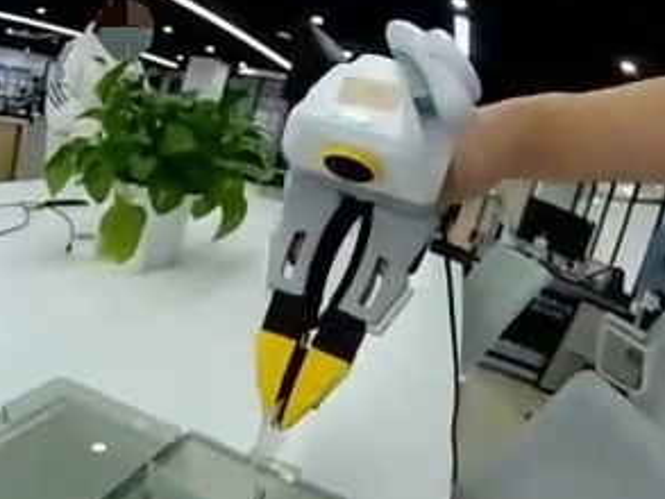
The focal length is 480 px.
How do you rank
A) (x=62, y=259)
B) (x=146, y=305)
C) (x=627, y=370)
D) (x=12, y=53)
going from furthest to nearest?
1. (x=12, y=53)
2. (x=627, y=370)
3. (x=62, y=259)
4. (x=146, y=305)

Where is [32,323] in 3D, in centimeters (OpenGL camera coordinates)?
(-31.5, -6.7, -42.9)

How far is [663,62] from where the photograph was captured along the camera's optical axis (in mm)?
3236

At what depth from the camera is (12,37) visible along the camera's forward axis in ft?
13.559

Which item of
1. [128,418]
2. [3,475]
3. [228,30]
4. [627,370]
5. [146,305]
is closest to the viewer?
[3,475]

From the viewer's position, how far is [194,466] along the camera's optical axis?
0.273 meters

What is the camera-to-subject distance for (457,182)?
25.9 cm

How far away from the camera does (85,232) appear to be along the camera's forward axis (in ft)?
2.597

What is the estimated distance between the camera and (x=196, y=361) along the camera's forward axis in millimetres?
468

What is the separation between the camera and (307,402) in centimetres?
22.6

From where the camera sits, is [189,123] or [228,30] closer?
[189,123]

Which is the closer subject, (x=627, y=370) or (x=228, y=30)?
(x=627, y=370)

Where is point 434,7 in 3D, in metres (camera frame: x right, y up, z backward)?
(0.984, 2.320, -4.067)

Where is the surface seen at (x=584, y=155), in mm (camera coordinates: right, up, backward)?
(163, 67, -278)

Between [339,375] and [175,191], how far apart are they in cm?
52.5

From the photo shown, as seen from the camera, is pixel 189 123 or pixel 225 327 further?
pixel 189 123

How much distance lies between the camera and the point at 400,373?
0.600 m

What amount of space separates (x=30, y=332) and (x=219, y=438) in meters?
0.235

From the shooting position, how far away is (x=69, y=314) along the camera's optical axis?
0.477 m

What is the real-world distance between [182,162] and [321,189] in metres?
0.474

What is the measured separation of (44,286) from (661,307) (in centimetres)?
289.8

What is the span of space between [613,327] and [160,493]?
2592 millimetres

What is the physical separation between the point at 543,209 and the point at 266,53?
3739 mm
